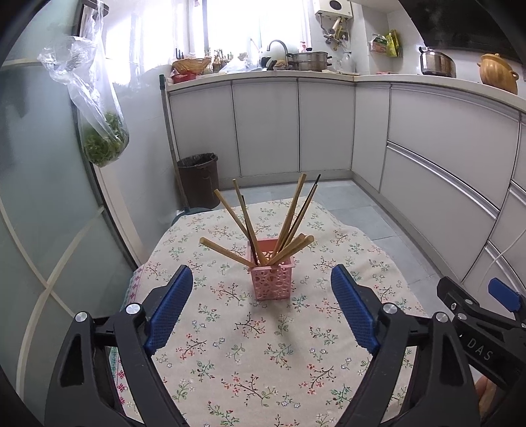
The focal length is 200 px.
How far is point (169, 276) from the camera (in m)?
0.43
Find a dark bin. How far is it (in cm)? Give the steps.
Position in the image: (199, 179)
Edges: (181, 181), (218, 180)
Apparent span = sqrt((218 - 181)^2 + (181 - 180)^2) = 37 px
True span ≈ 21.4 cm
Distance from the camera = focal length * true span / apparent span = 200 * 21.4 / 37 = 115.7 cm
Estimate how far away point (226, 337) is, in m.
0.30
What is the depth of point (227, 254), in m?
0.26
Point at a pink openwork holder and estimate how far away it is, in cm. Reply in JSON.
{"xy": [271, 279], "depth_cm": 33.9}
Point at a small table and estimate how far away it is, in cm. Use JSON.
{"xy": [263, 371], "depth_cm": 24.8}
